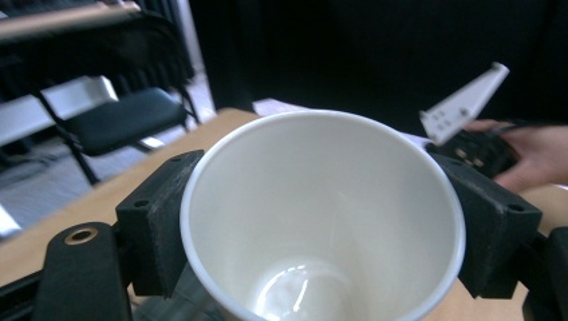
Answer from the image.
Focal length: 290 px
**What's the camera depth reading for the surface at 249,240? Tell me briefly.**
The camera is 10.3 cm from the surface at 249,240.

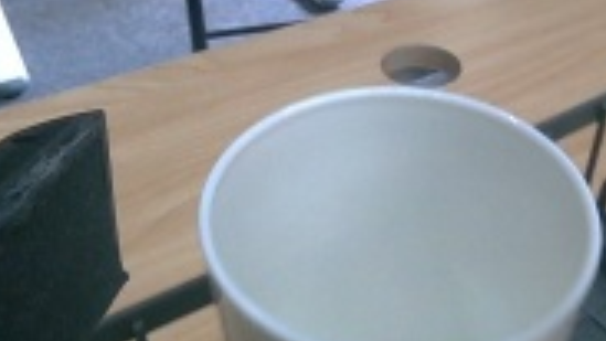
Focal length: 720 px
**What's the camera depth reading for the surface at 67,77? Tell me briefly.**
The camera is 152.3 cm from the surface at 67,77.

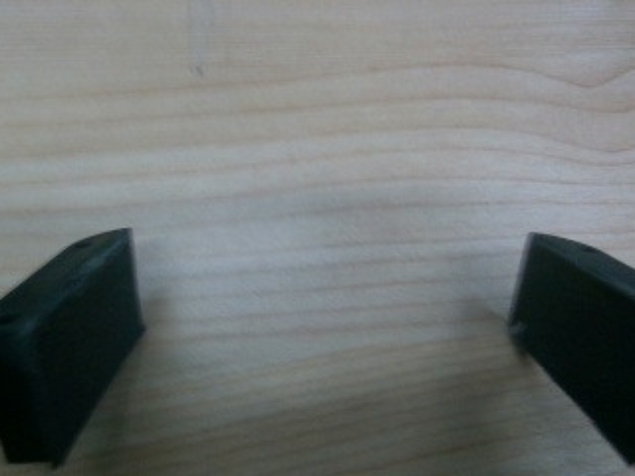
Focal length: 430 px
**What's the camera depth reading for the surface at 126,106? Tell me briefly.**
The camera is 12.6 cm from the surface at 126,106.

